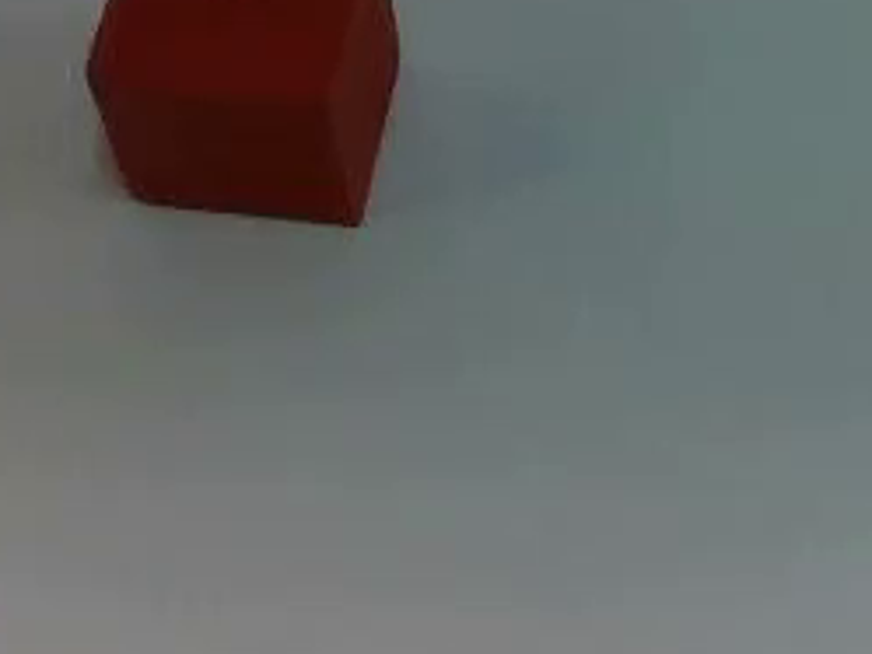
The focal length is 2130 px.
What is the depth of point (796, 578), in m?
0.406
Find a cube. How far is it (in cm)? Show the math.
Position in the image: (250, 47)
Edge pixels: (94, 39), (394, 73)
Size in pixels = √((394 - 94)² + (73 - 39)²) = 302 px
True size ≈ 6.3 cm
Distance from the camera = focal length × true size / size in pixels = 2130 × 6.3 / 302 = 44.4 cm
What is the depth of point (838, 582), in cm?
40.5
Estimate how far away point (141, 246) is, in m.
0.446
